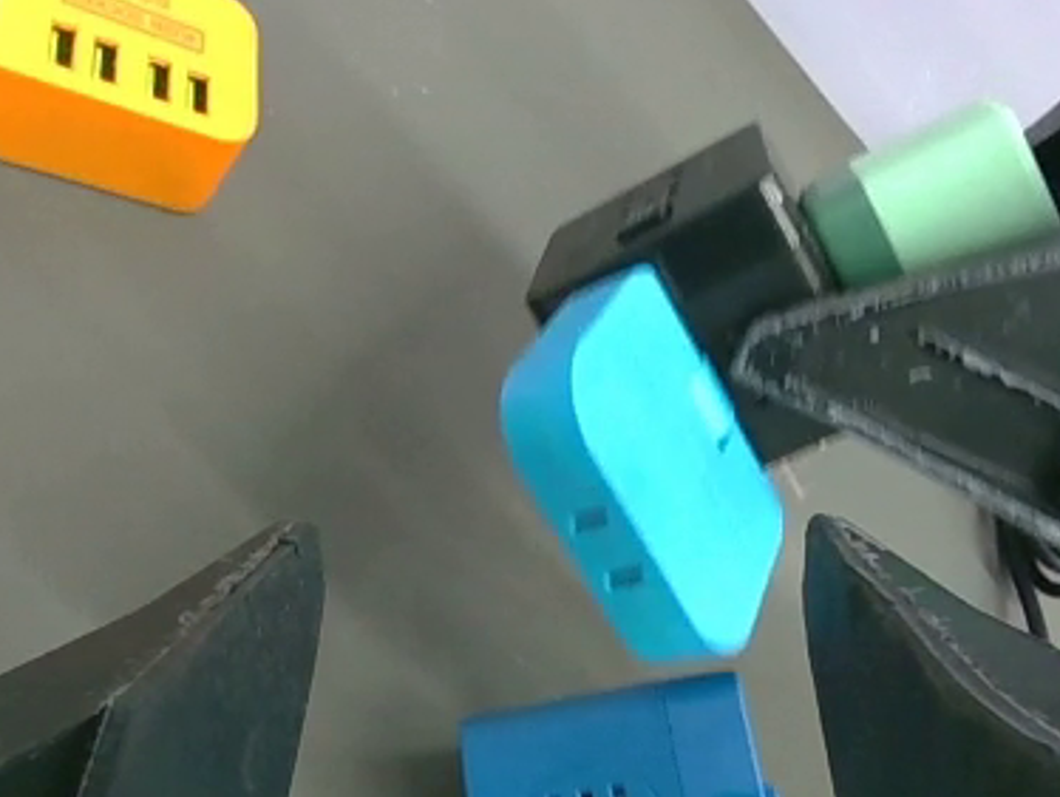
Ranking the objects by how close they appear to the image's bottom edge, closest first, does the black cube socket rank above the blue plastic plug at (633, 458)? no
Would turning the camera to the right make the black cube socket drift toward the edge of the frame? no
